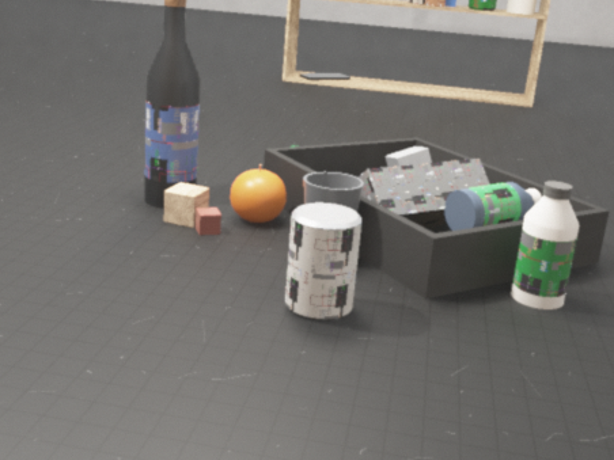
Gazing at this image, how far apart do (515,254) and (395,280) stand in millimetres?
152

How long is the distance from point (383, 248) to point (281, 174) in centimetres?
25.9

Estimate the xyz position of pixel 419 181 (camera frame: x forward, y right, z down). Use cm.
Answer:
(106.7, 15.2, -6.7)

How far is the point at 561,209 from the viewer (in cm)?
88.1

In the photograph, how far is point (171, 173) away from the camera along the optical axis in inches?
43.83

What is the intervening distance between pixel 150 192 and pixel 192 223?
0.109 meters

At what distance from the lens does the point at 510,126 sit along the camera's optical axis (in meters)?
1.873

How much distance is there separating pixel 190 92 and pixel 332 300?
0.417m

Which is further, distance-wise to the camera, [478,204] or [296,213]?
[478,204]

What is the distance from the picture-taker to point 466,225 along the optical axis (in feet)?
3.158

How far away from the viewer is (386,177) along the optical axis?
1.044 metres

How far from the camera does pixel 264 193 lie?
1.066 metres

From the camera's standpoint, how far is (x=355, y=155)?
128.0 centimetres

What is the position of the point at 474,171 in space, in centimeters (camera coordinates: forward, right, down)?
(112.2, 24.0, -8.4)

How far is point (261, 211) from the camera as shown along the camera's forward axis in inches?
42.21
